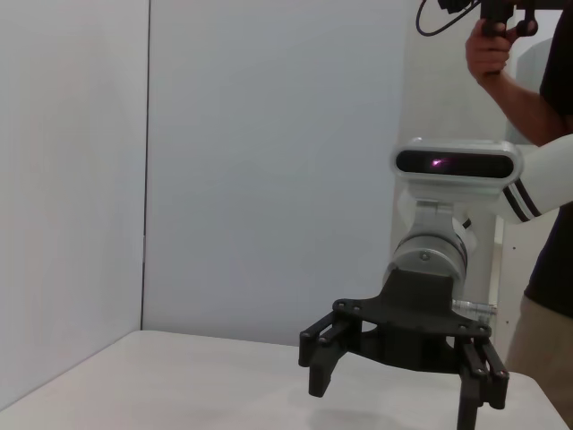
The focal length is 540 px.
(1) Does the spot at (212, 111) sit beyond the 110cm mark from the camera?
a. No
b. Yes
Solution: a. No
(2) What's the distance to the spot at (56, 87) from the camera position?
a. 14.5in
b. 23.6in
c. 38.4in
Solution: b. 23.6in
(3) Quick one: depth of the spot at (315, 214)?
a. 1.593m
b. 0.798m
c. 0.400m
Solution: b. 0.798m
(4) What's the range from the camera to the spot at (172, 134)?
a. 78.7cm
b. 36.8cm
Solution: a. 78.7cm
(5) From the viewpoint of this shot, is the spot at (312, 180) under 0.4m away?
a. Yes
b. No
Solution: b. No
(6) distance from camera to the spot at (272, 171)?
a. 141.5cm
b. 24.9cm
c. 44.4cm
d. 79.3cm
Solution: d. 79.3cm
